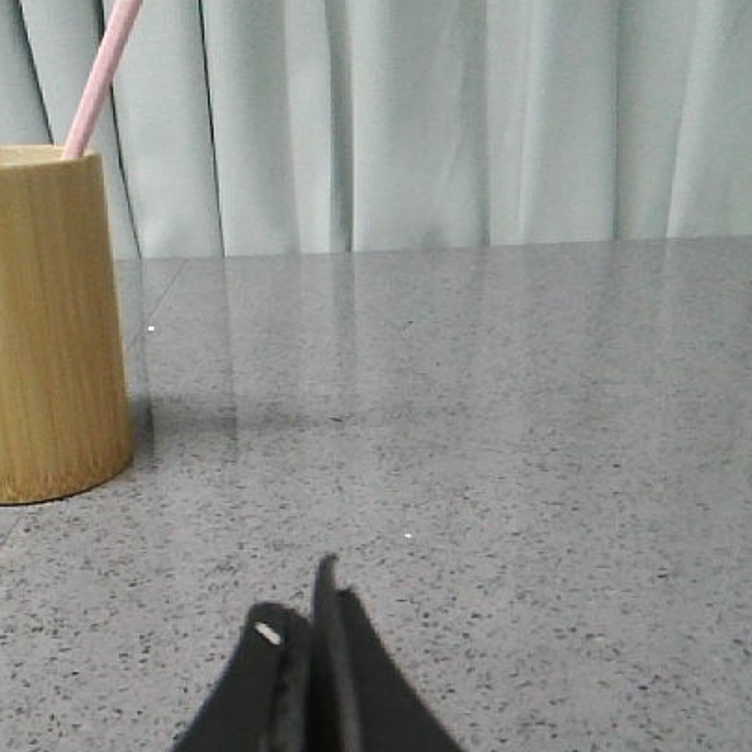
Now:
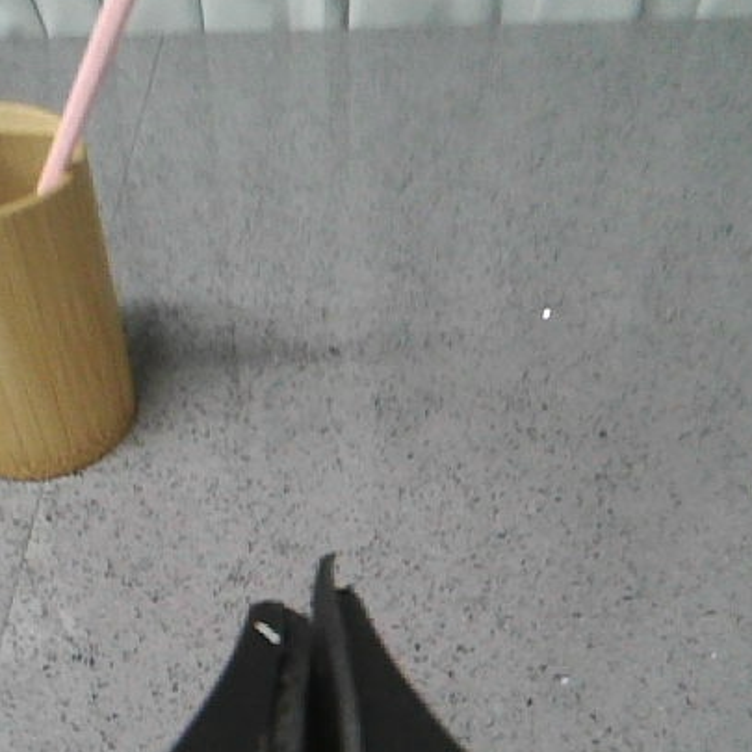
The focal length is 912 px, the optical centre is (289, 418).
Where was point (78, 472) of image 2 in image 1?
[64, 499]
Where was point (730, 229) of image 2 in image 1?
[723, 344]
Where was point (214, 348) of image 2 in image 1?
[215, 420]
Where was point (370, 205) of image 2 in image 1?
[372, 337]
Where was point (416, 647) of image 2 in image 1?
[425, 615]
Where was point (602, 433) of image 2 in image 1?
[616, 465]
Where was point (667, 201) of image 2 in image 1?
[658, 330]
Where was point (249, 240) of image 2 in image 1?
[255, 358]
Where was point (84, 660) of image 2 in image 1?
[46, 630]
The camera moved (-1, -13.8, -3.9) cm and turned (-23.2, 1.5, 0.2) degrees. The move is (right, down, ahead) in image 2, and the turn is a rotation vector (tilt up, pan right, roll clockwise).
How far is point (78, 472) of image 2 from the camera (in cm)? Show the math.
In image 1: (64, 499)
Lens distortion: small
With the camera's turn undone = (64, 499) rotated by (23.2, -1.5, -0.2) degrees = (26, 120)
Parallax in y = 120 − 472 = -352 px
Pixels from centre = 120 − 418 = -298 px
Depth = (focal length × move down − pixels from centre × move ahead) ÷ parallax = (912 × (-13.8) − (-298) × (-3.9)) ÷ (-352) = (-12585.6 − 1162.2) ÷ (-352) = -13747.8 ÷ (-352) = 39.1 cm
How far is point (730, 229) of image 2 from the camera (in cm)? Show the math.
In image 1: (723, 344)
Lens distortion: small
With the camera's turn undone = (723, 344) rotated by (23.2, -1.5, -0.2) degrees = (745, -62)
Parallax in y = -62 − 229 = -291 px
Pixels from centre = -62 − 418 = -480 px
Depth = (focal length × move down − pixels from centre × move ahead) ÷ parallax = (912 × (-13.8) − (-480) × (-3.9)) ÷ (-291) = (-12585.6 − 1872) ÷ (-291) = -14457.6 ÷ (-291) = 49.7 cm
